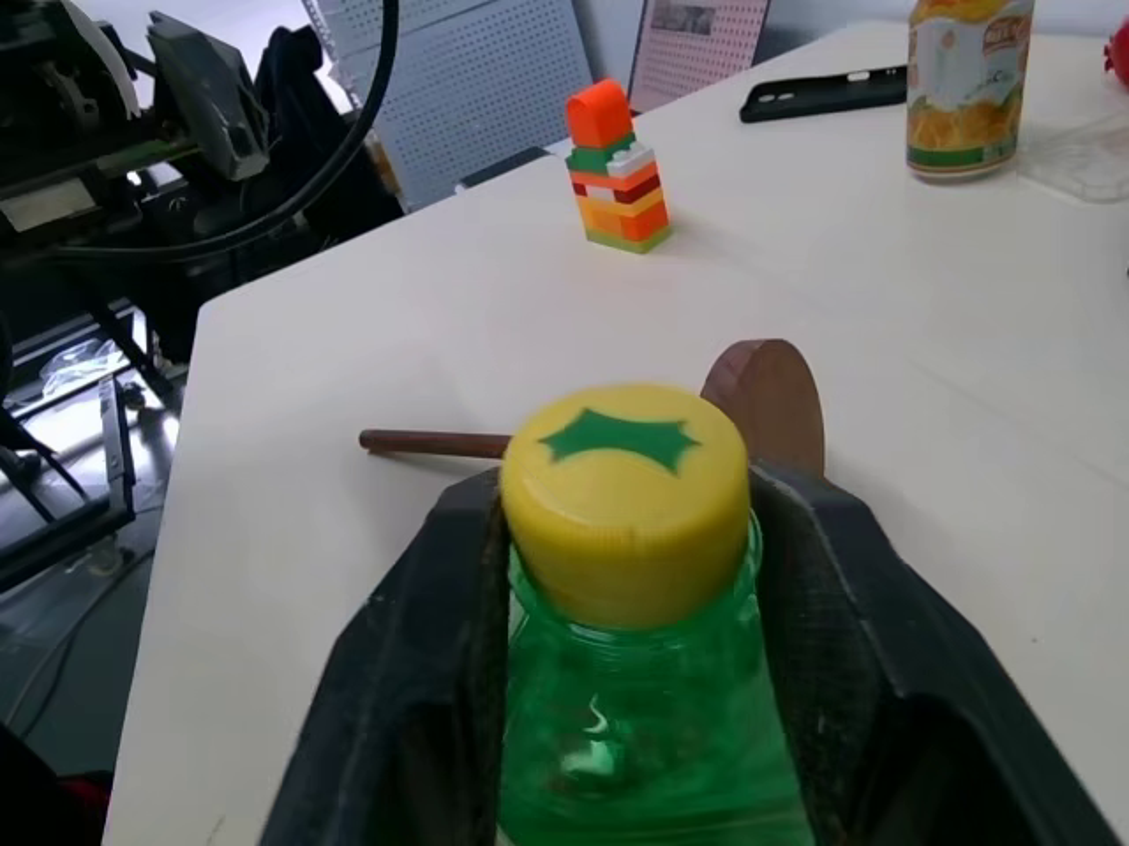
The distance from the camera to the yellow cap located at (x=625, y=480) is 76 mm.
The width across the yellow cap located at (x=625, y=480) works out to 27 mm.
